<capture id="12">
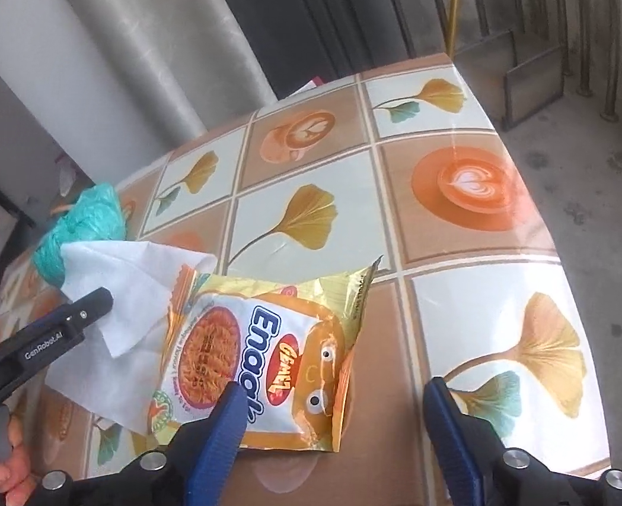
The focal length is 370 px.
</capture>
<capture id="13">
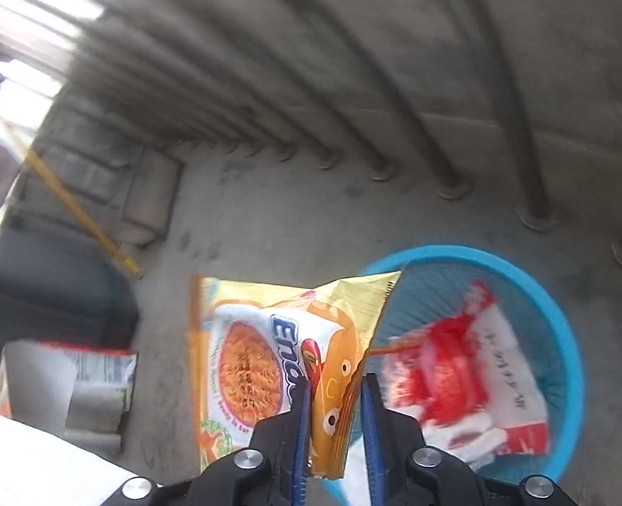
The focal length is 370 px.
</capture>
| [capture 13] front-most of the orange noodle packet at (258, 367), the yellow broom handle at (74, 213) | The orange noodle packet |
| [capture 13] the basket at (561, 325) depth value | 21.0 cm |
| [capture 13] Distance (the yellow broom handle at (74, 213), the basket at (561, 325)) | 134.6 cm |
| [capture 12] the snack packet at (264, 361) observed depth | 13.8 cm |
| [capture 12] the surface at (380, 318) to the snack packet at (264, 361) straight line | 5.2 cm |
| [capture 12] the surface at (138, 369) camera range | 19.6 cm |
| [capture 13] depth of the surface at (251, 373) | 13.4 cm |
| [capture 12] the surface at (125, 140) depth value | 76.9 cm |
